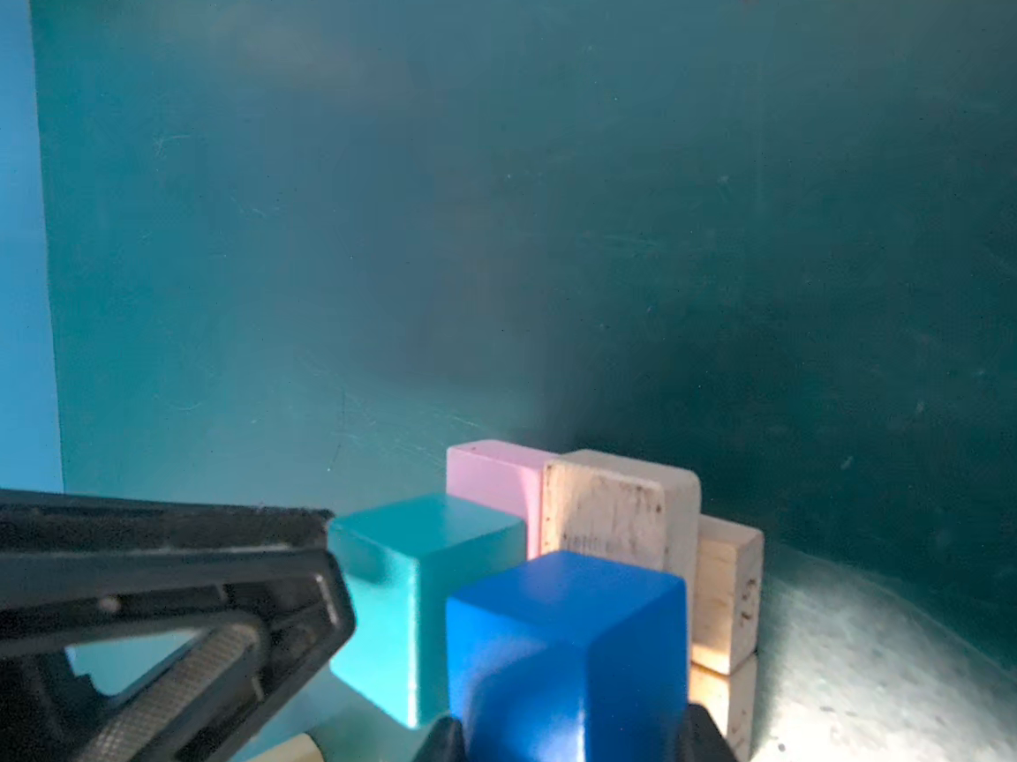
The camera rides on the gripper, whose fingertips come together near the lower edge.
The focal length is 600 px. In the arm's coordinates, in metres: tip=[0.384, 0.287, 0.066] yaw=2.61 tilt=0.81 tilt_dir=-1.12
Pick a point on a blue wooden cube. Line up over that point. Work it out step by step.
Blue wooden cube: at (568, 634)
Where the gripper would land: (546, 747)
Error right in the image ~ 0.008 m
Error up in the image ~ 0.021 m
Image right, in the arm's axes = (cos(yaw), sin(yaw)) = (cos(2.61), sin(2.61)) = (-0.862, 0.507)
Image up, in the arm's axes = (-sin(yaw), cos(yaw)) = (-0.507, -0.862)
Move = error right * image right + error up * image up = 0.008 * (-0.862, 0.507) + 0.021 * (-0.507, -0.862) = (-0.018, -0.014) m
New position = tip + move = (0.384, 0.287) + (-0.018, -0.014) = (0.366, 0.273) m
Length of the move = sqrt((-0.018)**2 + (-0.014)**2) = 0.023 m
Lined up already (within 0.02 m)? 0.023 >= 0.02, so no
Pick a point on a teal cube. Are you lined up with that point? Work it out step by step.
Teal cube: at (415, 549)
Where the gripper would land: (546, 747)
Error right in the image ~ -0.027 m
Error up in the image ~ 0.026 m
Image right, in the arm's axes = (cos(yaw), sin(yaw)) = (cos(2.61), sin(2.61)) = (-0.862, 0.507)
Image up, in the arm's axes = (-sin(yaw), cos(yaw)) = (-0.507, -0.862)
Move = error right * image right + error up * image up = -0.027 * (-0.862, 0.507) + 0.026 * (-0.507, -0.862) = (0.010, -0.036) m
New position = tip + move = (0.384, 0.287) + (0.010, -0.036) = (0.394, 0.251) m
Length of the move = sqrt(0.010**2 + (-0.036)**2) = 0.037 m
Lined up (within 0.02 m)? 0.037 >= 0.02, so no
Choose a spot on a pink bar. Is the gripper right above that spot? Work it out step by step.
Pink bar: at (491, 468)
Where the gripper would land: (546, 747)
Error right in the image ~ -0.035 m
Error up in the image ~ 0.035 m
Image right, in the arm's axes = (cos(yaw), sin(yaw)) = (cos(2.61), sin(2.61)) = (-0.862, 0.507)
Image up, in the arm's axes = (-sin(yaw), cos(yaw)) = (-0.507, -0.862)
Move = error right * image right + error up * image up = -0.035 * (-0.862, 0.507) + 0.035 * (-0.507, -0.862) = (0.012, -0.048) m
New position = tip + move = (0.384, 0.287) + (0.012, -0.048) = (0.396, 0.239) m
Length of the move = sqrt(0.012**2 + (-0.048)**2) = 0.049 m
Lined up (within 0.02 m)? 0.049 >= 0.02, so no
